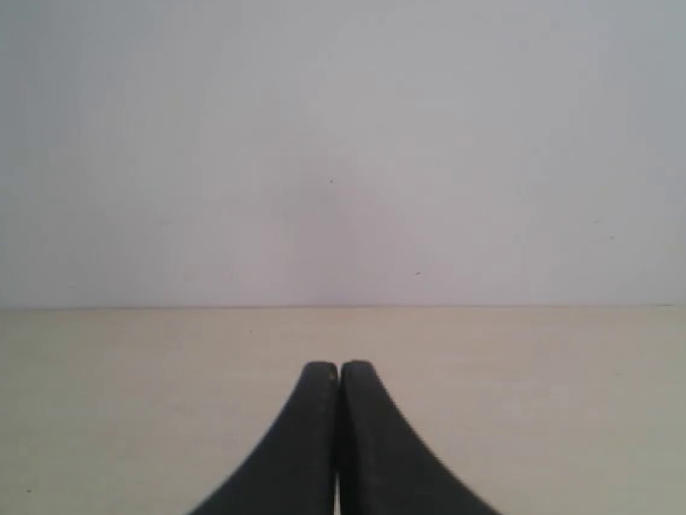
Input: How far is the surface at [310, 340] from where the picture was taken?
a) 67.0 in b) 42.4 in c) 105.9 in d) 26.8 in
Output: d
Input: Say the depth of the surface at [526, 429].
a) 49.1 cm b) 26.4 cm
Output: a
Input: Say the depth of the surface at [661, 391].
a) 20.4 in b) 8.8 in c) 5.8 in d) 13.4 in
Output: a
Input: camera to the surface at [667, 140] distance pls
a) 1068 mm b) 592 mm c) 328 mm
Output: b
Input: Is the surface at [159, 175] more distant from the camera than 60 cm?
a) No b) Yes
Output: b
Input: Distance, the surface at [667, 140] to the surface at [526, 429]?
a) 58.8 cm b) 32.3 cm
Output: b
